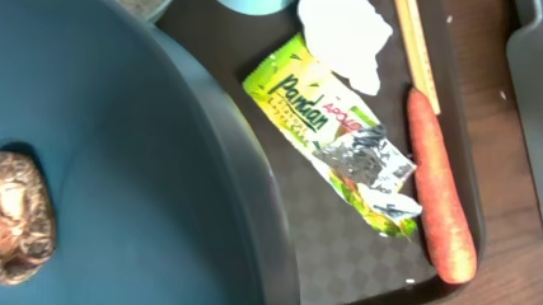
The camera depth at pixel (460, 178) is 29 centimetres.
By my estimate, pixel (411, 106) is 29 centimetres from the camera.
In the depth comparison of pixel (3, 291) and pixel (504, 231), the closer one is pixel (3, 291).
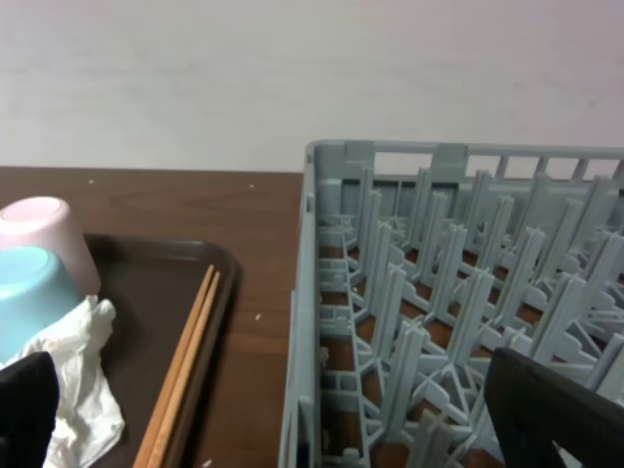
The camera depth at pixel (55, 272) is 25 centimetres.
By my estimate, pixel (610, 134) is 59 centimetres from the camera.
In the depth comparison of pixel (563, 69) and pixel (117, 407), the closer one is pixel (117, 407).
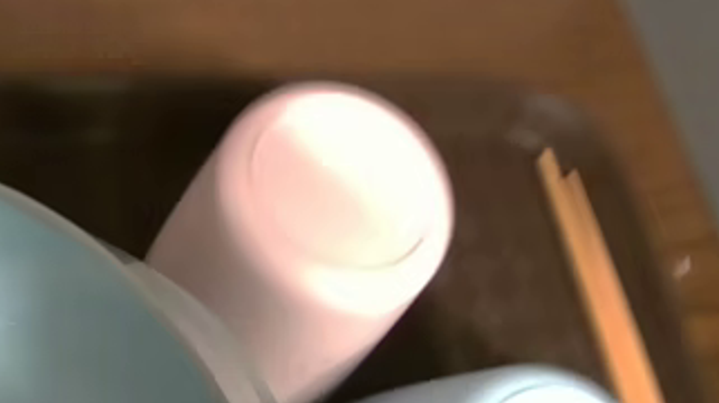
The camera depth at pixel (95, 157) is 23 centimetres.
By my estimate, pixel (312, 298) is 16 centimetres from the camera.
In the depth comparison of pixel (285, 142) and pixel (484, 200), the closer one is pixel (285, 142).
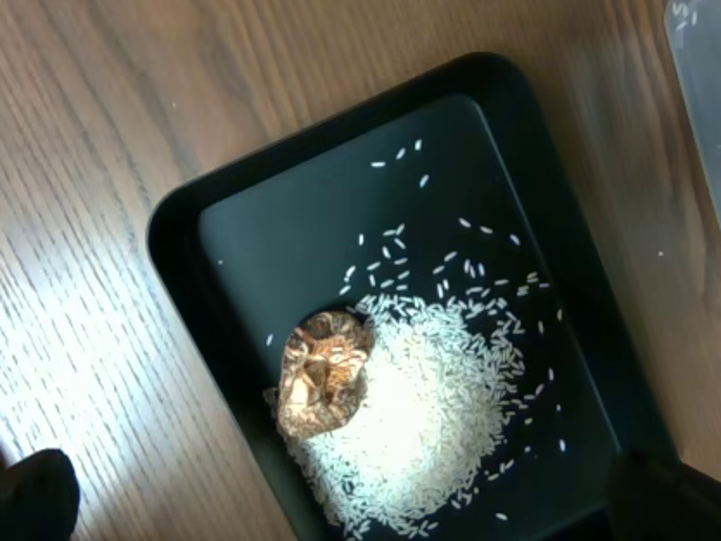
The camera depth at pixel (595, 68) is 30 centimetres.
By my estimate, pixel (555, 258) is 30 centimetres from the camera.
In the depth comparison of pixel (654, 479) and pixel (676, 178), the closer one is pixel (654, 479).
